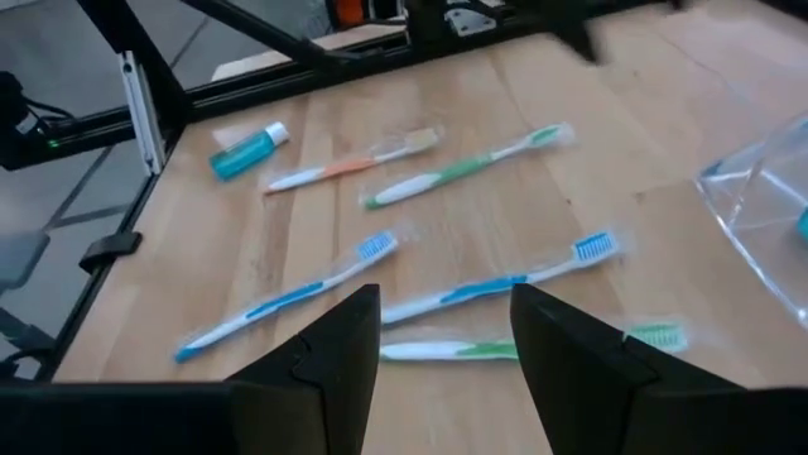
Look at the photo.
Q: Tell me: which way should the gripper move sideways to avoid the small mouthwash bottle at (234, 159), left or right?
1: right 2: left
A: 1: right
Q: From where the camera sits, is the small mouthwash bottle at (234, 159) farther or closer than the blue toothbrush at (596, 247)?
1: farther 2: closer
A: 1: farther
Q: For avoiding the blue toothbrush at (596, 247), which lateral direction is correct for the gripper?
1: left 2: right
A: 1: left
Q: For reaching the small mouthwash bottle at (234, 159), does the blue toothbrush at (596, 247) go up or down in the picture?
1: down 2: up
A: 2: up
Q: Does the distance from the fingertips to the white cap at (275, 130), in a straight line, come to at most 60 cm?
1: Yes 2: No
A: 1: Yes
